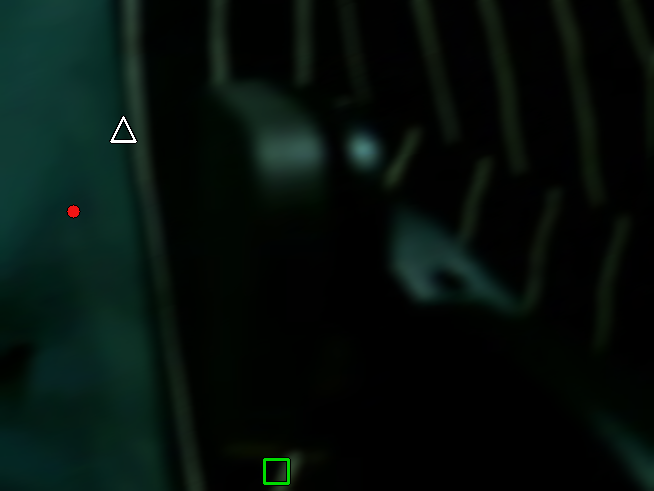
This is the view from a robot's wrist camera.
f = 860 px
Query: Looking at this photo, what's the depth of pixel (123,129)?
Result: 9.6 inches
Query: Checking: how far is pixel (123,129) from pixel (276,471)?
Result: 4.2 inches
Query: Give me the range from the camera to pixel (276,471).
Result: 9.6 inches
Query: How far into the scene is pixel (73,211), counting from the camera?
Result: 9.3 inches
